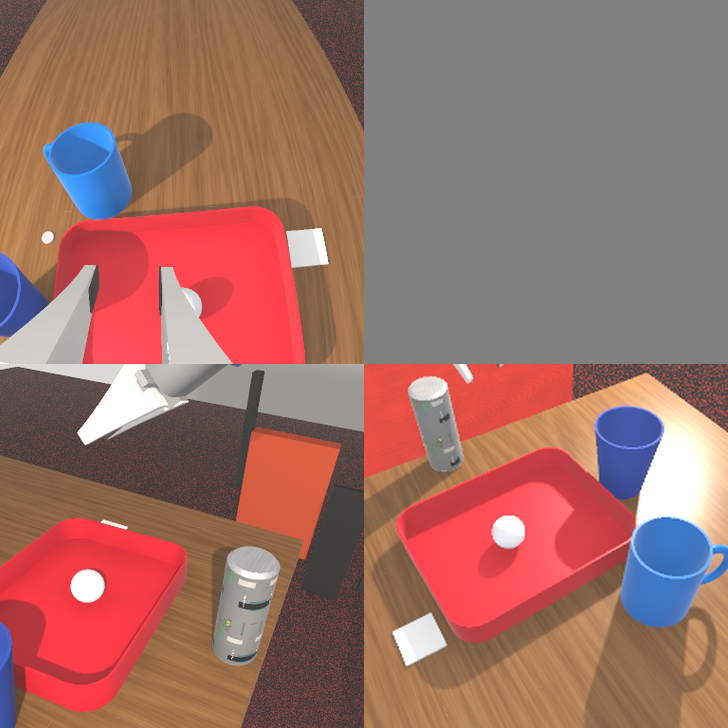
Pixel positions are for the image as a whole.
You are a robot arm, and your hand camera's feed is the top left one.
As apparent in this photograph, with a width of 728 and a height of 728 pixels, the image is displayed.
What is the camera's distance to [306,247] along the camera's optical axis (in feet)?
1.288

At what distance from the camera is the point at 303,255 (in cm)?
38.7

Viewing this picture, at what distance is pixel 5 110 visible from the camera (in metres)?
0.592

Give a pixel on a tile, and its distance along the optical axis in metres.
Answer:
(306, 248), 0.392 metres

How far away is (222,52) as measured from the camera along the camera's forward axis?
63.0 cm

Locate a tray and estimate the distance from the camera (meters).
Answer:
(203, 262), 0.394 meters

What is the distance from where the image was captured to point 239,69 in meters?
0.595

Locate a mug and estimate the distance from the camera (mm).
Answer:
(83,156), 444 mm

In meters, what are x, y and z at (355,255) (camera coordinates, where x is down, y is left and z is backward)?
(0.093, -0.223, -0.382)

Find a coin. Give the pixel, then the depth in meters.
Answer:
[47,237], 0.426 meters

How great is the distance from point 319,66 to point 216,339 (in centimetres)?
51.9

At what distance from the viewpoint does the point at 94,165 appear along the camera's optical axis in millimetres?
468

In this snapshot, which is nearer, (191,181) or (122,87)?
(191,181)

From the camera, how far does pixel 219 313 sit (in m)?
0.357

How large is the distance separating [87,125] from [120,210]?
12.1cm

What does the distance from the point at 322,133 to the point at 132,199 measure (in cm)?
31.0

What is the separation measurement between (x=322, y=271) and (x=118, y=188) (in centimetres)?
27.3

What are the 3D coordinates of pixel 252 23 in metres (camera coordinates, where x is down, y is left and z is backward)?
(-0.355, -0.166, -0.689)

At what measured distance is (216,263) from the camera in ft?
1.285
